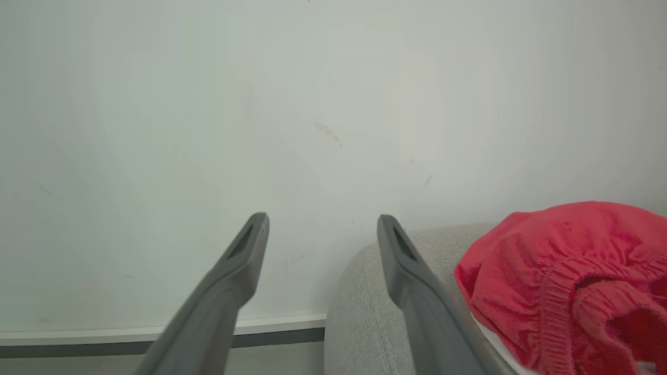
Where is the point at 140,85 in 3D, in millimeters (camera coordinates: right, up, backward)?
(-241, 127, -343)

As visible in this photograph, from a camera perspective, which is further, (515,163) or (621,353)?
(515,163)

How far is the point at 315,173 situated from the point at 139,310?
417 mm

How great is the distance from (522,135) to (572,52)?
121mm

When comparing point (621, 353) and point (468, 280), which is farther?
point (468, 280)

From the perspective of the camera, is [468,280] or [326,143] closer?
[468,280]

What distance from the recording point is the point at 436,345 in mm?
62

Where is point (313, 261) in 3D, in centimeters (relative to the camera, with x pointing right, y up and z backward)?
(-3.8, -13.1, -48.4)

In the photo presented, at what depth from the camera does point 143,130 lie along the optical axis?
0.364 meters

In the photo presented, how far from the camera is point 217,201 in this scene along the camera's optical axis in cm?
41.7

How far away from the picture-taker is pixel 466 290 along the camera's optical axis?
20.8cm

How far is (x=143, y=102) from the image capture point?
1.151ft

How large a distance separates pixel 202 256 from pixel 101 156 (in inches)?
8.08

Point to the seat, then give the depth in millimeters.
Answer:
(361,295), 265 millimeters

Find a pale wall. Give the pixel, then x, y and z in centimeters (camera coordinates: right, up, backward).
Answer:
(248, 92), at (-11.0, 12.2, -36.2)

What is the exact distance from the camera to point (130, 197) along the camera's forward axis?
15.64 inches

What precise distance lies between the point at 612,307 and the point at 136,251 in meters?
0.549

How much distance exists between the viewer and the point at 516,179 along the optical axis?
1.506ft

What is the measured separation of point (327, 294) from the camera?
0.518m
